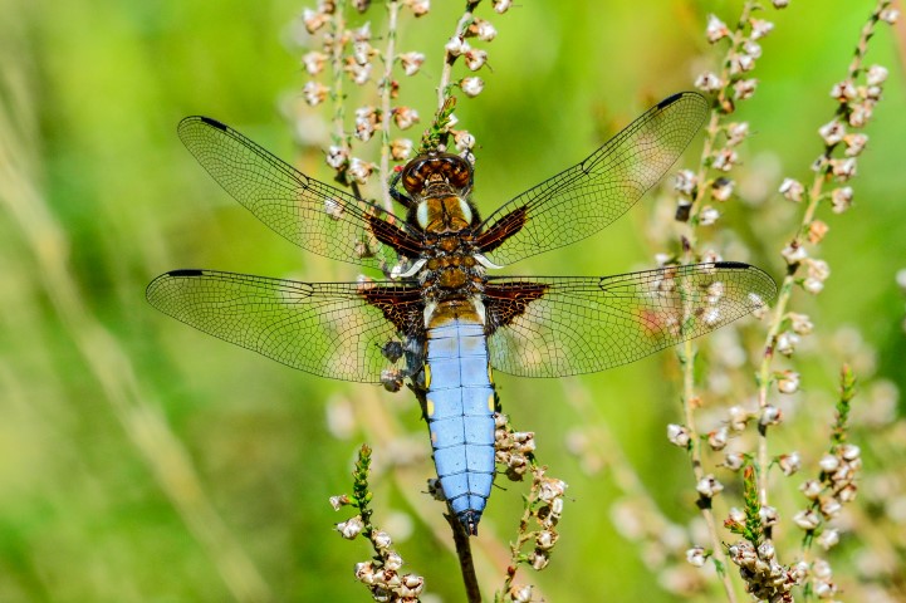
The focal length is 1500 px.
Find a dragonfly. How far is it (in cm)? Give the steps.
Location: (454, 283)
Edges: (147, 288), (770, 278)
Span in pixels = sqrt((770 - 147)**2 + (288 - 278)**2) = 623 px
True span ~ 7.1 cm
Distance = focal length * true span / span in pixels = 1500 * 7.1 / 623 = 17.1 cm
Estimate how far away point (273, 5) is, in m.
0.20
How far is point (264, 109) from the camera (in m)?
0.20
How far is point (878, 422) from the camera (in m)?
0.18
